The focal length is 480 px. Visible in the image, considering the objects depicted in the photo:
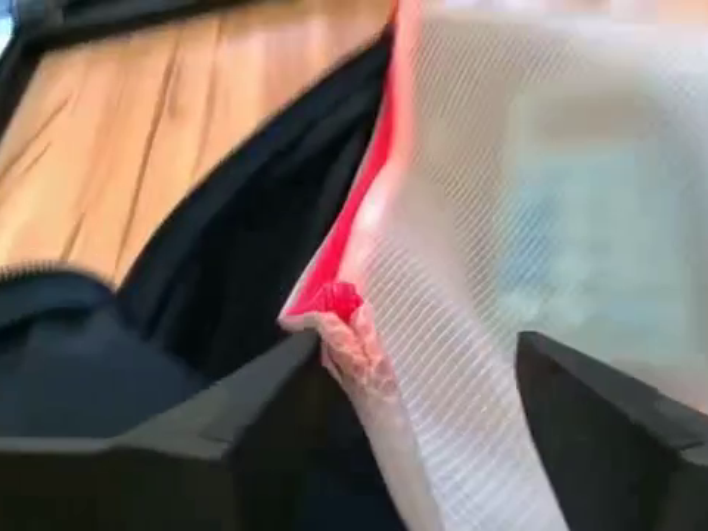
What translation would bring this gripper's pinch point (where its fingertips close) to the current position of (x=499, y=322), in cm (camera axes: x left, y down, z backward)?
(-4.9, 0.5, -10.1)

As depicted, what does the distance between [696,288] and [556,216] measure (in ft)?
0.218

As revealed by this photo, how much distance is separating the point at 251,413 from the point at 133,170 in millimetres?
339

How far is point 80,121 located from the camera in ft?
1.335

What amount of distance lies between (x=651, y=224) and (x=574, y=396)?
167mm

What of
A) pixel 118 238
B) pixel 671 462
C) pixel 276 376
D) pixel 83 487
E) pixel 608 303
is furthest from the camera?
pixel 118 238

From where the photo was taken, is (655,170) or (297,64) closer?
(655,170)

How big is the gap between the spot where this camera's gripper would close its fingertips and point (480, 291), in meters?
0.118

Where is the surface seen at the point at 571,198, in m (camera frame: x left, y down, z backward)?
(-0.106, -0.033, -0.226)

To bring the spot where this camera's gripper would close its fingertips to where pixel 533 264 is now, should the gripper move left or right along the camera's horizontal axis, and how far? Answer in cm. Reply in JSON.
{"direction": "right", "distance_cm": 6.8}

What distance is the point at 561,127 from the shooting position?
0.236 meters

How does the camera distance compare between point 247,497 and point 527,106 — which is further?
point 527,106

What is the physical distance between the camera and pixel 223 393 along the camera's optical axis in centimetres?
7.3

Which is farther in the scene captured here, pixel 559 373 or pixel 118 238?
pixel 118 238

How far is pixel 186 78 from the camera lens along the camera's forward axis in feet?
1.352

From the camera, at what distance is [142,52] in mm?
448

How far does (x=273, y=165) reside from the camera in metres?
0.303

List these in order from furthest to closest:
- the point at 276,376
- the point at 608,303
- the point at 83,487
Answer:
the point at 608,303, the point at 276,376, the point at 83,487

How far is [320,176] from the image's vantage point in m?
0.305

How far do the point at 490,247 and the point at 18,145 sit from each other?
0.396 m

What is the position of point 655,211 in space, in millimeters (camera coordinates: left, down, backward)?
(-137, -25, -209)

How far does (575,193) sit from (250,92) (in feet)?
0.894

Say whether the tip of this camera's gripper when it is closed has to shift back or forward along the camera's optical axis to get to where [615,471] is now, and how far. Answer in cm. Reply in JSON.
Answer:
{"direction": "back", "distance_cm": 4.1}

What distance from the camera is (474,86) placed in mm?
247

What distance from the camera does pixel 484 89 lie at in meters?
0.247

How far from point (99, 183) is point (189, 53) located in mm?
153

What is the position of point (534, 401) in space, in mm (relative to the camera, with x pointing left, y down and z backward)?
(-36, 27, -94)
